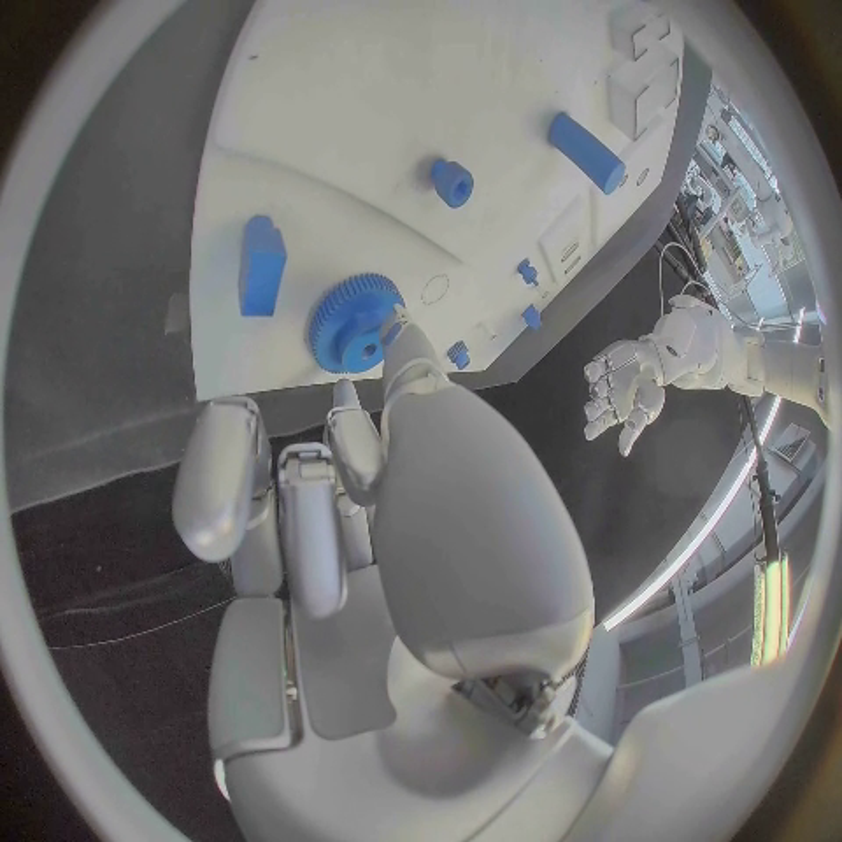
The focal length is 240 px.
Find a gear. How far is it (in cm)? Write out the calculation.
Pixel: (351, 330)
Opposite edges: (331, 374), (370, 274)
Apparent size = sqrt((370 - 331)^2 + (374 - 274)^2) = 107 px
True size ≈ 5.5 cm
Depth = focal length * true size / apparent size = 240 * 5.5 / 107 = 12.3 cm
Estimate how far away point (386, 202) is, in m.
0.08
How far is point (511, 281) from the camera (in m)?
0.20
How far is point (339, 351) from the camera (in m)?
0.13
